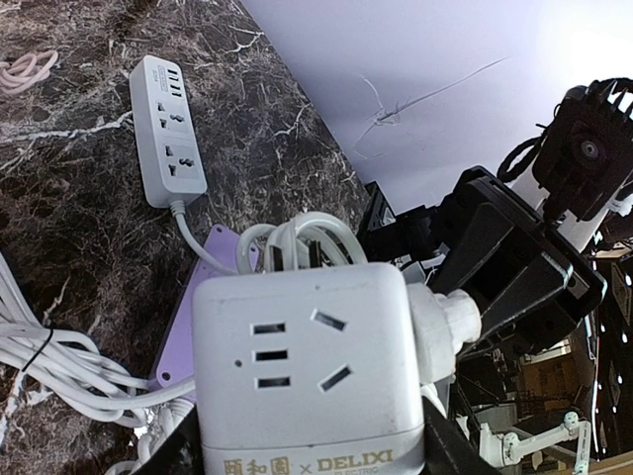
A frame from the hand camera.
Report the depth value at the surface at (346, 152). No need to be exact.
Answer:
76 centimetres
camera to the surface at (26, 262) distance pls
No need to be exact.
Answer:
17 centimetres
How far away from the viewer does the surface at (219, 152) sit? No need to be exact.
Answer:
37 centimetres
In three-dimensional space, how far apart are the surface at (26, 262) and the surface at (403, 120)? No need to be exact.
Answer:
70 centimetres
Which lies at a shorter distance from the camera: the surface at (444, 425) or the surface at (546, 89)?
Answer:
the surface at (444, 425)
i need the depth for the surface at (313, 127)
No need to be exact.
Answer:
60 centimetres
